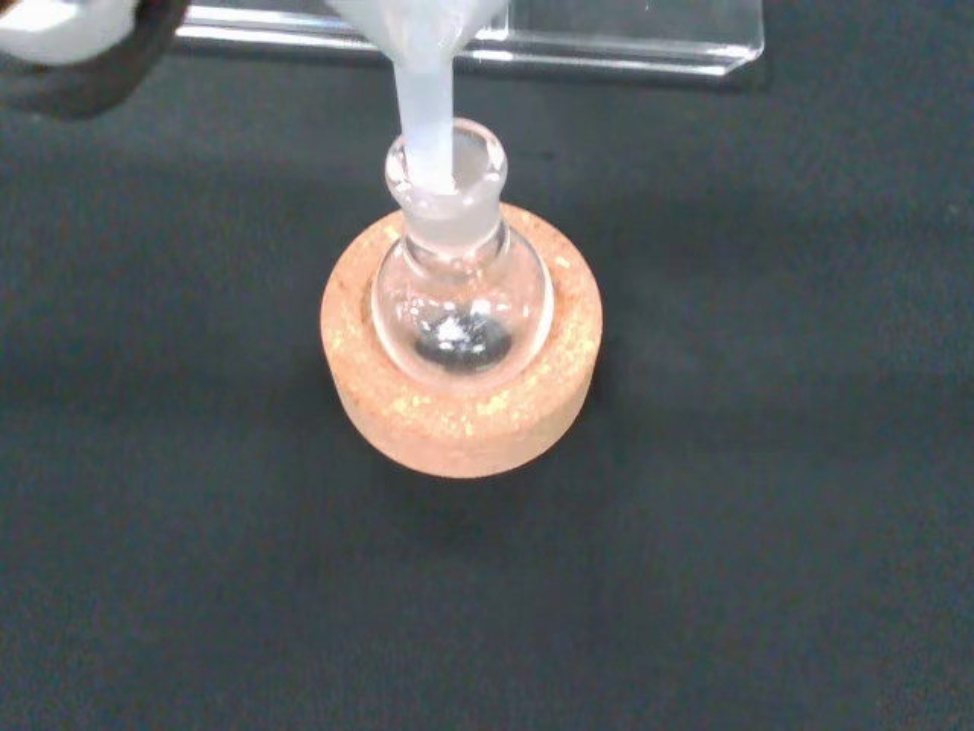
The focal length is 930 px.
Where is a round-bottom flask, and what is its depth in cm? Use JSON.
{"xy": [461, 288], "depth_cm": 23.1}
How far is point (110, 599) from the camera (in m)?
0.247
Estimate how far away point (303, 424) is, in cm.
27.1
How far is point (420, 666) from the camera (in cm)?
24.1
